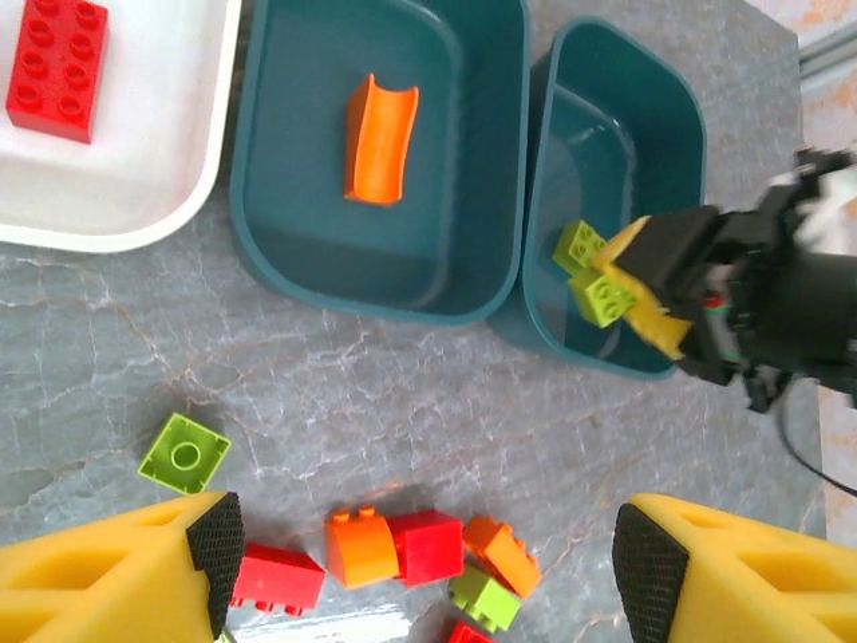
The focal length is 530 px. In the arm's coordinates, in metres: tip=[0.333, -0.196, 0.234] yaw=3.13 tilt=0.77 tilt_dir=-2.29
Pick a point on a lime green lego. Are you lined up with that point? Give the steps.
Lime green lego: pixel (182, 461)
Going straight down, the gripper lands at: (221, 433)
Error right in the image ≈ -0.017 m
Error up in the image ≈ -0.013 m
Image right, in the arm's axes = (cos(yaw), sin(yaw)) = (cos(3.13), sin(3.13)) = (-1.000, 0.012)
Image up, in the arm's axes = (-sin(yaw), cos(yaw)) = (-0.012, -1.000)
Move = error right × image right + error up × image up = -0.017 × (-1.000, 0.012) + (-0.013) × (-0.012, -1.000) = (0.017, 0.013) m
Goal = tip + move = (0.333, -0.196) + (0.017, 0.013) = (0.350, -0.183) m
Distance to move = √(0.017² + 0.013²) = 0.021 m
Lined up (within 0.02 m)? 0.021 ≥ 0.02, so no
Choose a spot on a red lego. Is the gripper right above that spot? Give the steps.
Red lego: pixel (275, 576)
Going straight down, the gripper lands at: (221, 433)
Error right in the image ≈ 0.026 m
Error up in the image ≈ -0.072 m
Image right, in the arm's axes = (cos(yaw), sin(yaw)) = (cos(3.13), sin(3.13)) = (-1.000, 0.012)
Image up, in the arm's axes = (-sin(yaw), cos(yaw)) = (-0.012, -1.000)
Move = error right × image right + error up × image up = 0.026 × (-1.000, 0.012) + (-0.072) × (-0.012, -1.000) = (-0.025, 0.072) m
Goal = tip + move = (0.333, -0.196) + (-0.025, 0.072) = (0.308, -0.124) m
Distance to move = √((-0.025)² + 0.072²) = 0.076 m
Lined up (within 0.02 m)? 0.076 ≥ 0.02, so no
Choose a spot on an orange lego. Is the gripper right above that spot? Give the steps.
Orange lego: pixel (489, 539)
Going straight down, the gripper lands at: (221, 433)
Error right in the image ≈ 0.159 m
Error up in the image ≈ -0.074 m
Image right, in the arm's axes = (cos(yaw), sin(yaw)) = (cos(3.13), sin(3.13)) = (-1.000, 0.012)
Image up, in the arm's axes = (-sin(yaw), cos(yaw)) = (-0.012, -1.000)
Move = error right × image right + error up × image up = 0.159 × (-1.000, 0.012) + (-0.074) × (-0.012, -1.000) = (-0.158, 0.076) m
Goal = tip + move = (0.333, -0.196) + (-0.158, 0.076) = (0.175, -0.120) m
Distance to move = √((-0.158)² + 0.076²) = 0.175 m
Lined up (within 0.02 m)? 0.175 ≥ 0.02, so no
